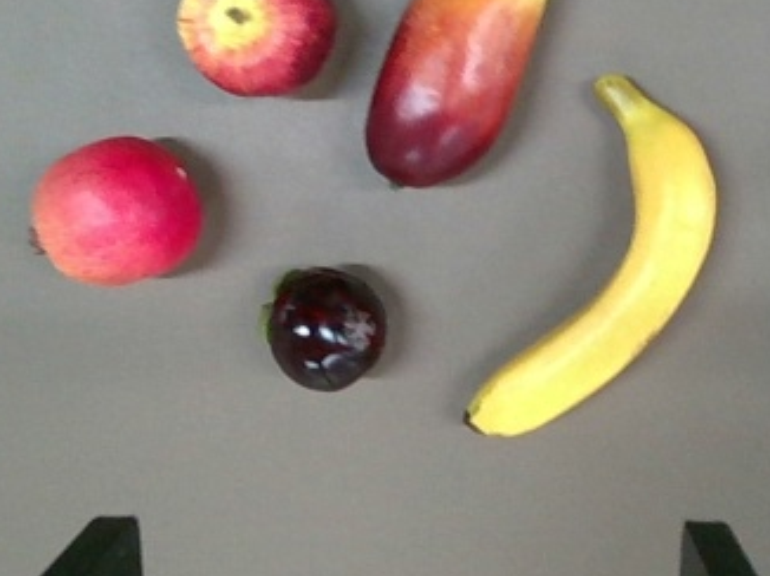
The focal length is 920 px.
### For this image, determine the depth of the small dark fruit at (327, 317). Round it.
0.44 m.

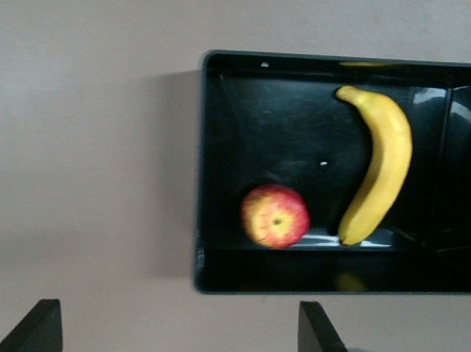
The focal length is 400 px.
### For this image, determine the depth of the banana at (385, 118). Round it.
0.45 m.

